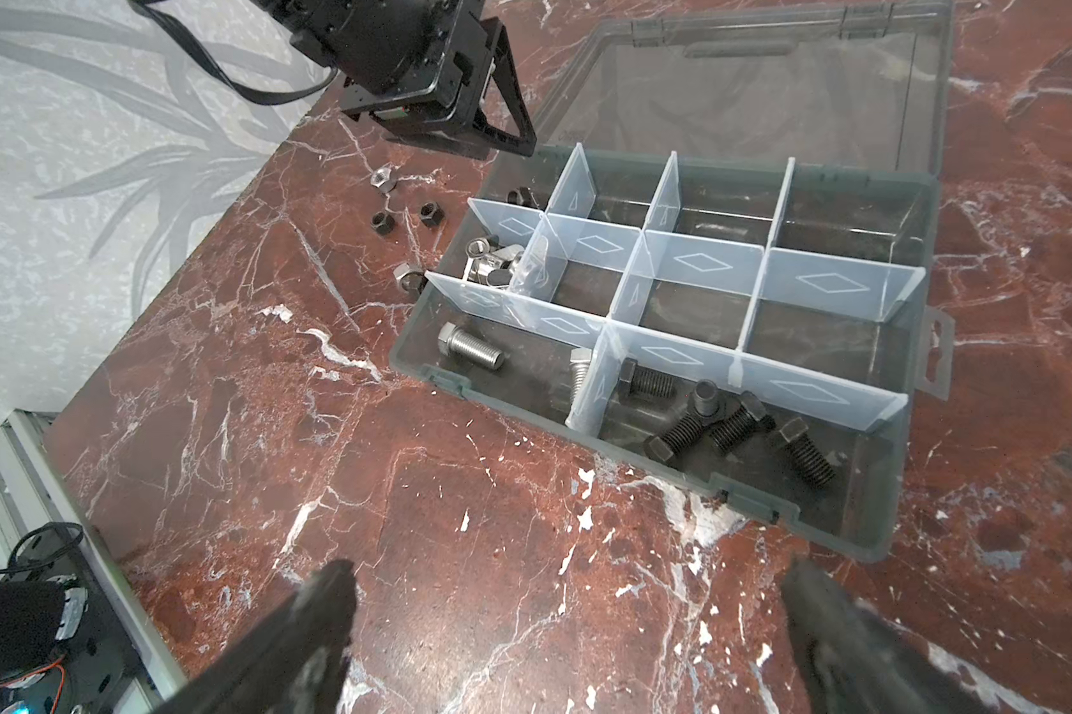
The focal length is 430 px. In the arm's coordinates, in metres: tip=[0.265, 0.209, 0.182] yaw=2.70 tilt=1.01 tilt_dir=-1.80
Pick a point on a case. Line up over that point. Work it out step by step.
Case: pixel (731, 94)
Where the gripper would land: (659, 586)
Error right in the picture ≈ 0.103 m
Error up in the picture ≈ 0.348 m
Picture right, in the arm's axes = (cos(yaw), sin(yaw)) = (cos(2.70), sin(2.70)) = (-0.904, 0.427)
Picture up, in the arm's axes = (-sin(yaw), cos(yaw)) = (-0.427, -0.904)
Move = error right · picture right + error up · picture up = 0.103 · (-0.904, 0.427) + 0.348 · (-0.427, -0.904) = (-0.242, -0.271) m
New position = tip + move = (0.265, 0.209) + (-0.242, -0.271) = (0.023, -0.062) m
Length of the move = √((-0.242)² + (-0.271)²) = 0.363 m
Lined up before moving (within 0.02 m)? 0.363 ≥ 0.02, so no
